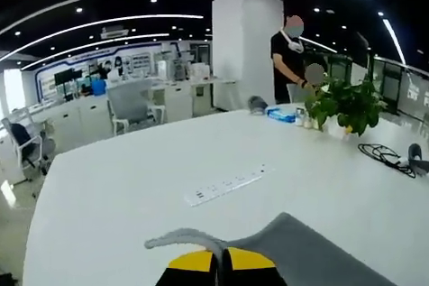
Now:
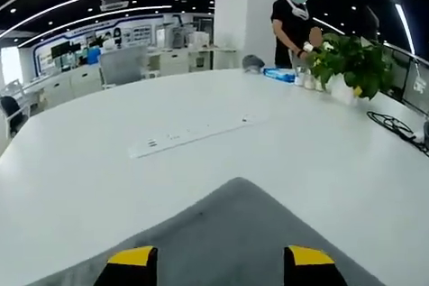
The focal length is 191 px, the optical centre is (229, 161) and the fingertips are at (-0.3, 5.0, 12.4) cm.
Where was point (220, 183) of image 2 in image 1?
[271, 218]
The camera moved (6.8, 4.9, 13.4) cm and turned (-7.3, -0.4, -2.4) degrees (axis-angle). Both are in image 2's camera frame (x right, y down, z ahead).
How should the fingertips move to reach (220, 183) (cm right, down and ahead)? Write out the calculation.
Match in image 1: (271, 218)
Lens distortion: too large to triangulate
Estimated depth ~ 25.0 cm
Right of the camera = (x - centre x) * depth / focal length = (220 - 229) * 25.0 / 191 = -1.2 cm
Down from the camera = (y - centre y) * depth / focal length = (183 - 161) * 25.0 / 191 = 2.9 cm
From the fingertips = (right, down, depth) - fingertips = (-1.2, 2.9, 25.0) - (-0.3, 5.0, 12.4) = (-0.9, -2.1, 12.6) cm
Would the fingertips close on that exact spot? no
